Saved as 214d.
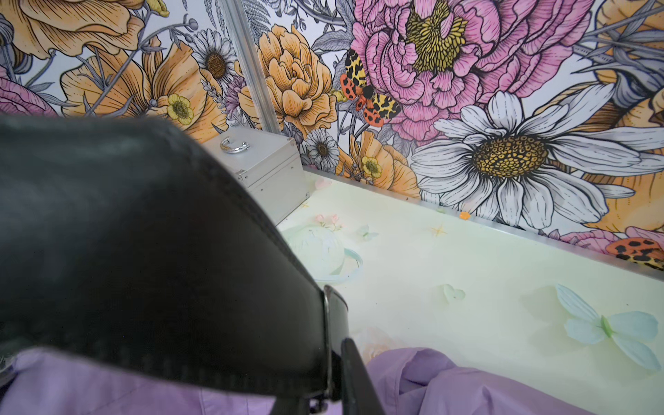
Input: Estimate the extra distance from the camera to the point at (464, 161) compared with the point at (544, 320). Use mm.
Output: 118 mm.
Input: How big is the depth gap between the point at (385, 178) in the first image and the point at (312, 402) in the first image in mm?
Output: 548 mm.
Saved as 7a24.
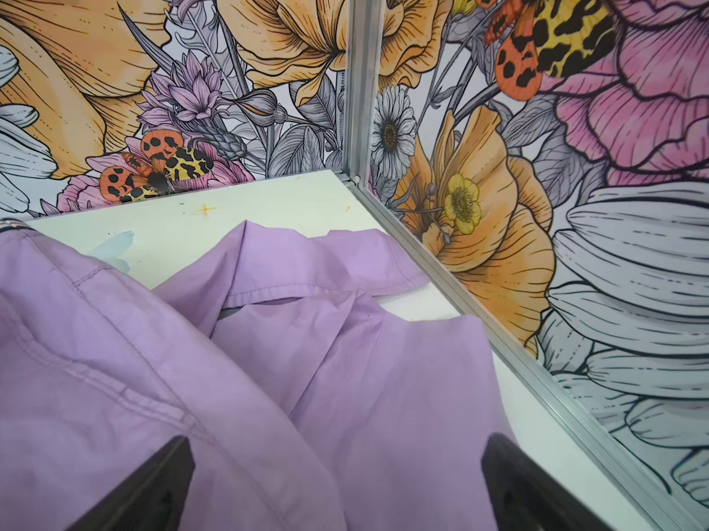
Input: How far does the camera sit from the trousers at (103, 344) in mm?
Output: 138 mm.
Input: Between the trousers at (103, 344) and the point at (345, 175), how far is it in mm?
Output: 444 mm.
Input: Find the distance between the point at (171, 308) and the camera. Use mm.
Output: 157 mm.
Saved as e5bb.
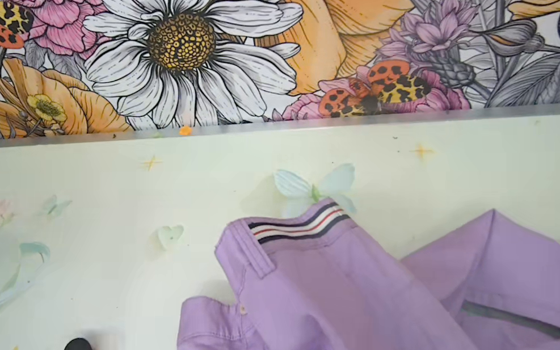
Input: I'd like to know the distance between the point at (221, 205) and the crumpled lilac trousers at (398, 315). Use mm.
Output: 270 mm.
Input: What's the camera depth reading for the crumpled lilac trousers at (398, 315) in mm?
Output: 284 mm.
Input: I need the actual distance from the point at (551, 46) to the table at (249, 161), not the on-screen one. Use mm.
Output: 406 mm.
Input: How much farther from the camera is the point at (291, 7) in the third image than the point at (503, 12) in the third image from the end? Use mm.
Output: 162 mm.
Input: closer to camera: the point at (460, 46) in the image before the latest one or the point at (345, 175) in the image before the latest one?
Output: The point at (460, 46) in the image before the latest one.
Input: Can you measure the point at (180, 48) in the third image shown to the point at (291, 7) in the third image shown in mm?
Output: 165 mm.
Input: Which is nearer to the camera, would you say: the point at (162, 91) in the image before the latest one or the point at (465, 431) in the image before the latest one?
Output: The point at (465, 431) in the image before the latest one.
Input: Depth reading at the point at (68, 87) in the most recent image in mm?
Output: 584 mm.
